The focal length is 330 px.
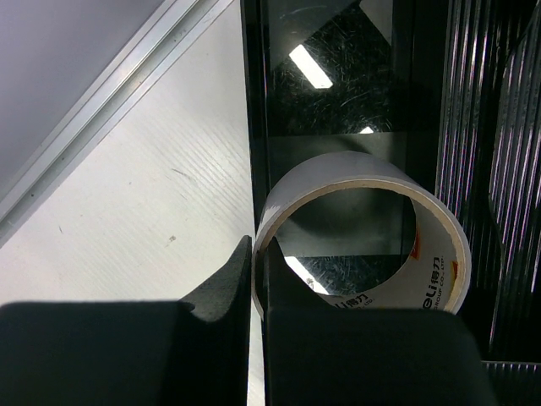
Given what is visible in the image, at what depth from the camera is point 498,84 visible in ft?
0.576

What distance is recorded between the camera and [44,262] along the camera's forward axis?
0.253m

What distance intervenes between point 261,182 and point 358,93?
0.081m

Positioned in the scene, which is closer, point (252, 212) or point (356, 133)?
point (356, 133)

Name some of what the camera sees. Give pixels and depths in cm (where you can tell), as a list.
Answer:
- tape ring (355,169)
- black tray (254,127): 20.8 cm

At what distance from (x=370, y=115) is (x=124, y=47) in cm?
16.7

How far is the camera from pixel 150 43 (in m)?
0.215

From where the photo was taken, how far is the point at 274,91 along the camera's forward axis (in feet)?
0.657

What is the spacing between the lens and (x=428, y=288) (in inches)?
5.81

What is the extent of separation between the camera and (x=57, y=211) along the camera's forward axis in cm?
24.1

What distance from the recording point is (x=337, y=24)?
18.7 centimetres

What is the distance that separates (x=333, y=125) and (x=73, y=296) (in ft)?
0.774

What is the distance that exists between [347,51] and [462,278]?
137 millimetres

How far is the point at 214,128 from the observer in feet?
0.695

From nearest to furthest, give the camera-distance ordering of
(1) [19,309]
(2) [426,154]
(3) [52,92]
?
(1) [19,309], (2) [426,154], (3) [52,92]

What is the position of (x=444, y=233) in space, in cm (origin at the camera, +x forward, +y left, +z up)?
(13.6, -7.0, -1.1)

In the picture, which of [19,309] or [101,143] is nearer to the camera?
[19,309]

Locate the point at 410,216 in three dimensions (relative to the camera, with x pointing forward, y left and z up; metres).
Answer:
(0.206, -0.084, -0.007)
